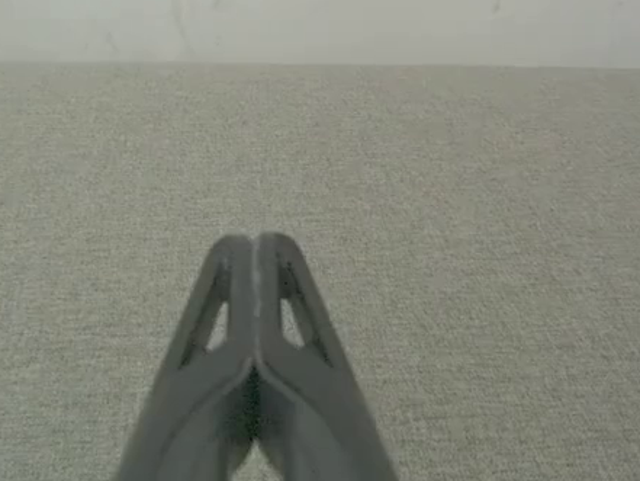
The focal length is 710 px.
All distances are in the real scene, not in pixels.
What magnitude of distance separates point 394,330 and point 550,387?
2.00 inches

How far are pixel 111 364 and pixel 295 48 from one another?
16.35 inches

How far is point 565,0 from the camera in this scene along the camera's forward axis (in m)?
0.593

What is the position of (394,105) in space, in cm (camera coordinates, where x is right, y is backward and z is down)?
(3.7, -36.1, -6.9)

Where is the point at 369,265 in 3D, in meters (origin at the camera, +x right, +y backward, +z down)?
(0.017, -0.267, 0.009)

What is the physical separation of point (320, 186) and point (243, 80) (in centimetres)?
11.3

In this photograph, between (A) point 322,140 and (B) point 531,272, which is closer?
(B) point 531,272

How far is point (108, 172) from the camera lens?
320 millimetres

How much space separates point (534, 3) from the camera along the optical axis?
591 millimetres

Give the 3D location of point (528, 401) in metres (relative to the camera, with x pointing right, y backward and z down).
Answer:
(0.062, -0.228, 0.048)

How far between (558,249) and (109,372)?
6.55 inches

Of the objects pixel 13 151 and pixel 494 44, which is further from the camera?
pixel 494 44

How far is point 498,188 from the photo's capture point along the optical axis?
302 millimetres

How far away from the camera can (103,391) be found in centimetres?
22.7

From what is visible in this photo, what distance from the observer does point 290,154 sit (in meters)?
0.322

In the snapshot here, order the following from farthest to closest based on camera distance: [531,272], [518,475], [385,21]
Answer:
[385,21] > [531,272] > [518,475]

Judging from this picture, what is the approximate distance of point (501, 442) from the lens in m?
0.217

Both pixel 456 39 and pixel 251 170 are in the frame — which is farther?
pixel 456 39

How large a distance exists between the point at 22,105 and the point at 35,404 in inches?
8.13

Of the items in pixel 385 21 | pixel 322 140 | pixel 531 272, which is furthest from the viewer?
pixel 385 21

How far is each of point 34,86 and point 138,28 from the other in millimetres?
198

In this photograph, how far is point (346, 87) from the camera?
0.376 meters

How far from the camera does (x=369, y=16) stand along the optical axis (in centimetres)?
58.1
